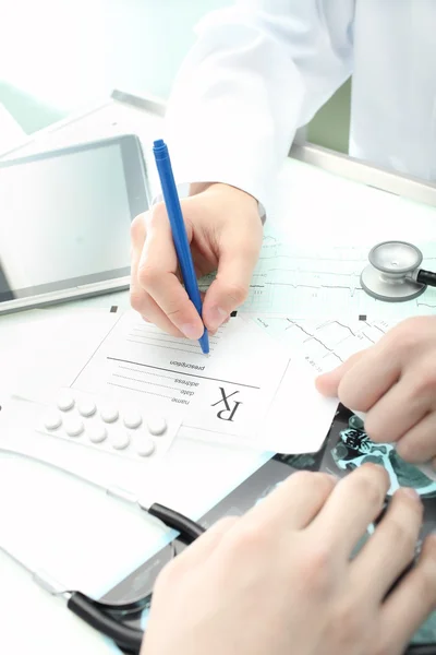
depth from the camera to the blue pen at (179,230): 558 mm
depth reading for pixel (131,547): 492 mm
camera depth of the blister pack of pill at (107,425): 546 mm
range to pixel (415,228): 641 mm
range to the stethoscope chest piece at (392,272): 589 mm
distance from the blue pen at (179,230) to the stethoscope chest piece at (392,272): 144 mm
